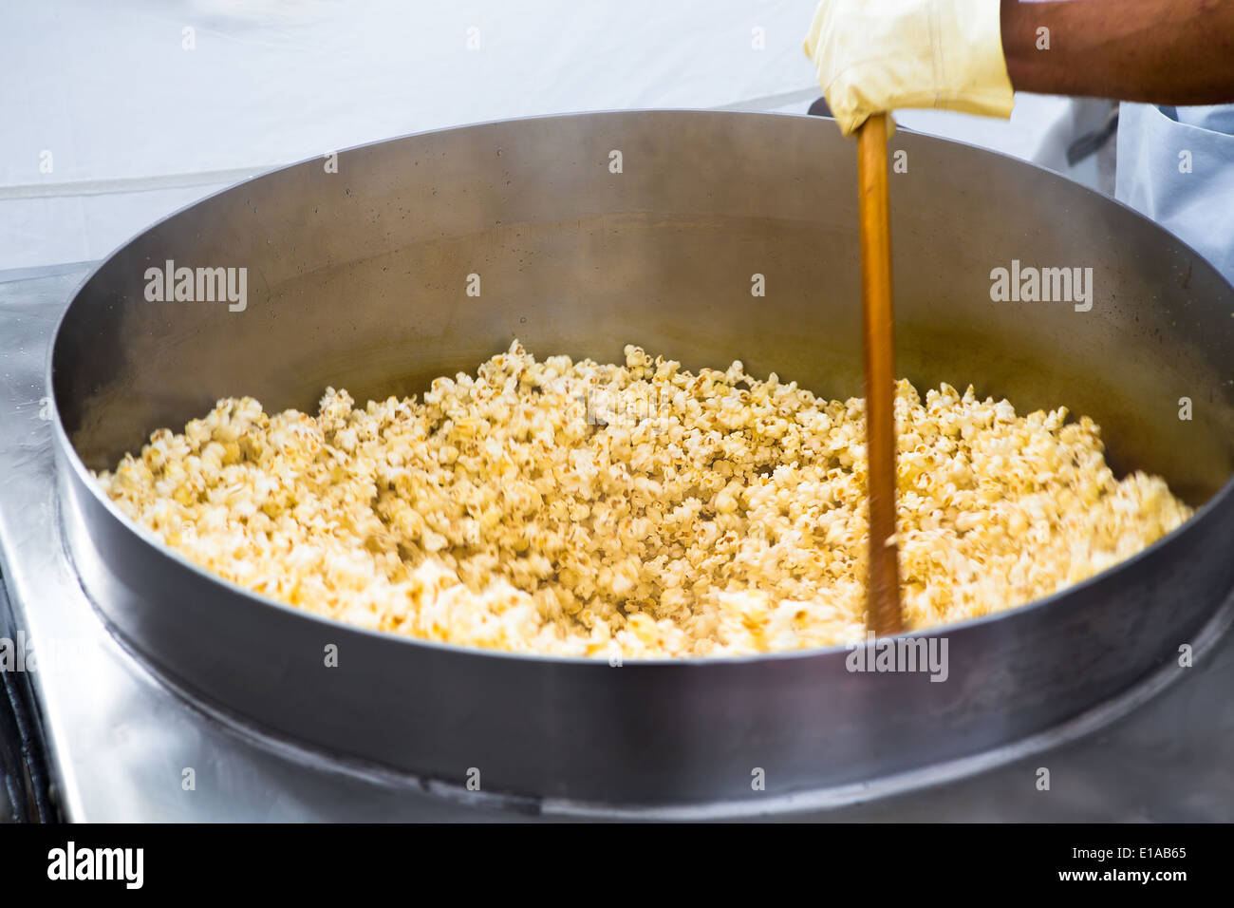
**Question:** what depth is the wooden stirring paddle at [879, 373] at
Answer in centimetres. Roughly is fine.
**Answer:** Roughly 130 centimeters.

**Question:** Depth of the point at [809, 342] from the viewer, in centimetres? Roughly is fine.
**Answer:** Around 175 centimeters.

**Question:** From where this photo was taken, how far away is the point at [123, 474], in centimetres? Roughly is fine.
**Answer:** It's about 143 centimeters away.

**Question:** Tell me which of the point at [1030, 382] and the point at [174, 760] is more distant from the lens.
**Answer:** The point at [1030, 382] is further away.

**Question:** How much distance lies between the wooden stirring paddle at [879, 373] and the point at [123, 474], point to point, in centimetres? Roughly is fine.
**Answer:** Straight line: 66 centimeters.

